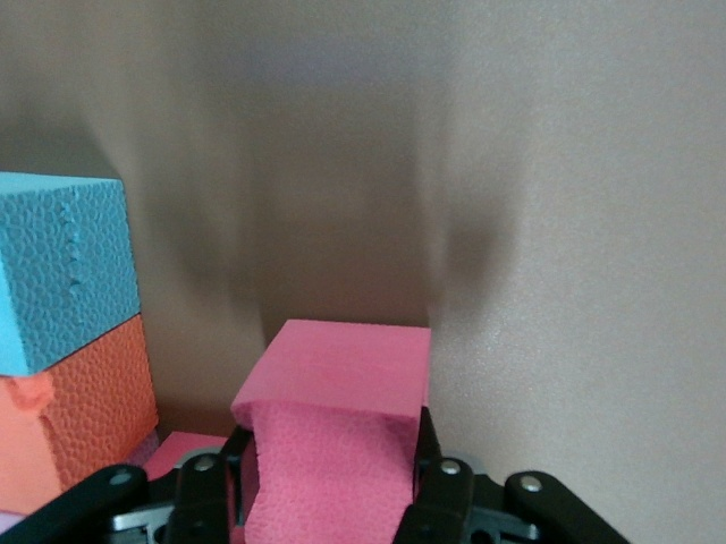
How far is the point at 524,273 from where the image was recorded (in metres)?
0.17

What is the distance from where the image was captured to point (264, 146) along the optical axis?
0.17 m

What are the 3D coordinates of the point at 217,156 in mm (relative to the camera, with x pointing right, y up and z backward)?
(-58, 46, -169)

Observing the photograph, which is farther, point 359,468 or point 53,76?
point 53,76

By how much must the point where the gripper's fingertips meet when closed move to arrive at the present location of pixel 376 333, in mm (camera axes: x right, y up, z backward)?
(14, 41, -3)

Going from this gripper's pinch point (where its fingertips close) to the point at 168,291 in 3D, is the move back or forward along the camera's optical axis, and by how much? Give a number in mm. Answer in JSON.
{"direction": "forward", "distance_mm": 26}

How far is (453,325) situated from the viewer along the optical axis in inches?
6.91

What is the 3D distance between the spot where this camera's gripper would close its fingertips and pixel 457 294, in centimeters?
7.2

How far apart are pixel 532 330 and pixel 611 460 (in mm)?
69

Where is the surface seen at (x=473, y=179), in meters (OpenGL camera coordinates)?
(0.038, 0.035, -0.158)

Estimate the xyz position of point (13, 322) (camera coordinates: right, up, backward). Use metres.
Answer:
(-0.110, -0.014, -0.135)

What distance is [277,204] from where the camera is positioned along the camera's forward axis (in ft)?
0.56

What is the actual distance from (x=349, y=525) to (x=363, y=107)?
13.9cm

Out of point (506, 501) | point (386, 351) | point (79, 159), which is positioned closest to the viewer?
point (506, 501)

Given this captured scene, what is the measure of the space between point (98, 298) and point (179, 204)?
4.8 cm

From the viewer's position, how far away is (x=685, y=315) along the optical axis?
161 millimetres

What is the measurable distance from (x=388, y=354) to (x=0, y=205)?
0.13 metres

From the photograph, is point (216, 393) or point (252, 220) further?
point (216, 393)

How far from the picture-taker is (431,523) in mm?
87

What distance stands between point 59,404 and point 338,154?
13.3 cm

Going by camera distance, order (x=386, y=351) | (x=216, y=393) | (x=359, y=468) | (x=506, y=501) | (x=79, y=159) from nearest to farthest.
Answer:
1. (x=506, y=501)
2. (x=359, y=468)
3. (x=386, y=351)
4. (x=79, y=159)
5. (x=216, y=393)

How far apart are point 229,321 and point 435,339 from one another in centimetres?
8.8

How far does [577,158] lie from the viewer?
5.93 inches

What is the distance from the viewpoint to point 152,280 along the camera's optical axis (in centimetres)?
19.0

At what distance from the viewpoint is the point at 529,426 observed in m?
0.18

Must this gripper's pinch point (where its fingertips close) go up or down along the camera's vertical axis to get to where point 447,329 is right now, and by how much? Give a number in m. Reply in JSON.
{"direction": "up", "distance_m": 0.041}

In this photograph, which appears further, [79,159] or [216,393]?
[216,393]
